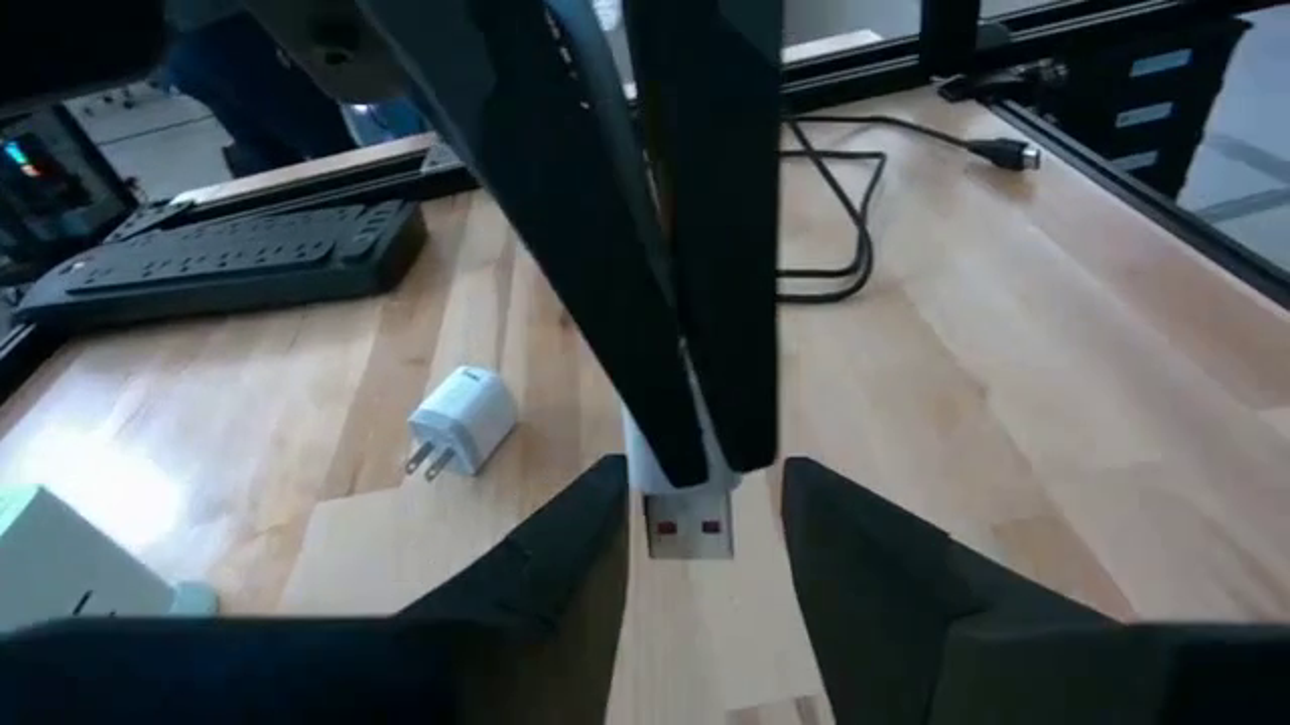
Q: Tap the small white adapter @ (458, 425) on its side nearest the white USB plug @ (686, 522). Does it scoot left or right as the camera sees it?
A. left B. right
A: A.
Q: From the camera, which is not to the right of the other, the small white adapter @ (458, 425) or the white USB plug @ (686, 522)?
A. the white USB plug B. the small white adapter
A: B.
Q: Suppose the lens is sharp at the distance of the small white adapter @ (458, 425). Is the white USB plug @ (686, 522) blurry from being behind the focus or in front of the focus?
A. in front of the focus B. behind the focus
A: A.
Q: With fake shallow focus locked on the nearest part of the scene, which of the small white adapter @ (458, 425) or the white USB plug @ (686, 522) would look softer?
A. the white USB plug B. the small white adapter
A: B.
